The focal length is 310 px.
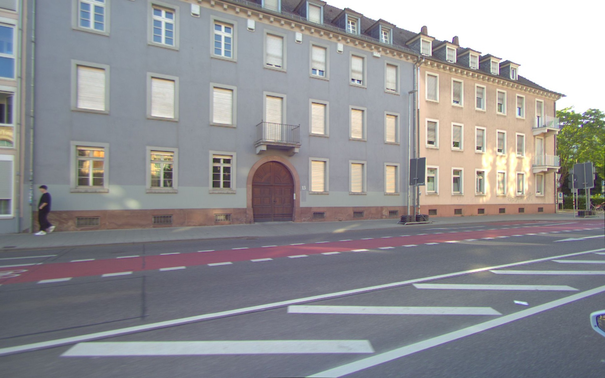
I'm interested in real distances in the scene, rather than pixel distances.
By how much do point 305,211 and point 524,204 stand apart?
22.7 m

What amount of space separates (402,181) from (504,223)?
22.2 feet

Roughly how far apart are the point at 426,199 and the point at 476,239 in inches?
524

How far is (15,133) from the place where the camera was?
490 inches

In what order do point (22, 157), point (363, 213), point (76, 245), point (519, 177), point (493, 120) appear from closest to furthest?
point (76, 245) → point (22, 157) → point (363, 213) → point (493, 120) → point (519, 177)

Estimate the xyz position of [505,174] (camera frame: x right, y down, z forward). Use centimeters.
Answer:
(1792, -148, 2764)

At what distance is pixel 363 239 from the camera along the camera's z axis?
35.0 ft

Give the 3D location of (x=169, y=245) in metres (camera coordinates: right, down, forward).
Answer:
(-4.22, 1.61, 9.63)

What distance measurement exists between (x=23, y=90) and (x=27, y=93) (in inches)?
6.8

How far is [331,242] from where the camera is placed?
10.00 metres

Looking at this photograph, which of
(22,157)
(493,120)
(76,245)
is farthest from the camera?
(493,120)

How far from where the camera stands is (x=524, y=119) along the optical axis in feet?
94.9

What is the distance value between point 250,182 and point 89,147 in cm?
755

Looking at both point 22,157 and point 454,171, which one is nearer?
point 22,157

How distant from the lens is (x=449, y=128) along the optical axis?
24.4 metres

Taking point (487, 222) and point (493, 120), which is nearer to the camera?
point (487, 222)

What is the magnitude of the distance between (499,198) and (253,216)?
73.2 feet

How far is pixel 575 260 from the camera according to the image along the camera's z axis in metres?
6.86

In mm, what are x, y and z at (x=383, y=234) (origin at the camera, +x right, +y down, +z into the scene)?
(3114, 1632, 12273)

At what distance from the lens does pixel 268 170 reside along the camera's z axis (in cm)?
1773

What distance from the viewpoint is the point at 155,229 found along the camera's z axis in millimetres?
13357

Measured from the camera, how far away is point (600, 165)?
4001 cm

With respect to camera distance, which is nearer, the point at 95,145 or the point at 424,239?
the point at 424,239
